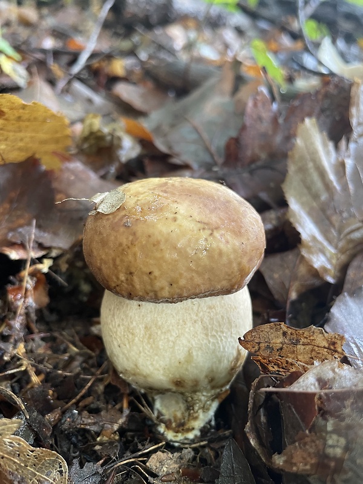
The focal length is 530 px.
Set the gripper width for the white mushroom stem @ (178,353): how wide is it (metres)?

0.054 m.

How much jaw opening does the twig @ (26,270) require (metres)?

0.002 m.

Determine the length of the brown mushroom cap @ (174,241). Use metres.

0.060 m.

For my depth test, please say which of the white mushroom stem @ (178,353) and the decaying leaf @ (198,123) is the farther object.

The decaying leaf.

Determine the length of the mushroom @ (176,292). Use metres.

0.091 m.

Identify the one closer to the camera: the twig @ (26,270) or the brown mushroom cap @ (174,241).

The brown mushroom cap.

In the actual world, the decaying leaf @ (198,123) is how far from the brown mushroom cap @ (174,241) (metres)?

0.180 m.

